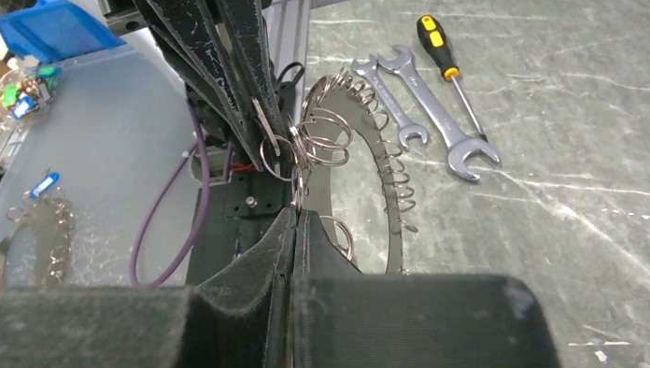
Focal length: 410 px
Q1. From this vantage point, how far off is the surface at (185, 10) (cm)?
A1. Roughly 13.6cm.

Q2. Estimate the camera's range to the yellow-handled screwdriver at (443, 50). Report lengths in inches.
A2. Roughly 19.1in.

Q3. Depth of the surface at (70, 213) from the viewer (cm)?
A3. Roughly 54.9cm.

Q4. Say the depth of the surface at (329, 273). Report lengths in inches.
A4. Roughly 3.4in.

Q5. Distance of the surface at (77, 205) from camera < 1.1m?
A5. Yes.

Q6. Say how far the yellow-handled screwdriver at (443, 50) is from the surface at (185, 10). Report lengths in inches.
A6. Roughly 16.2in.

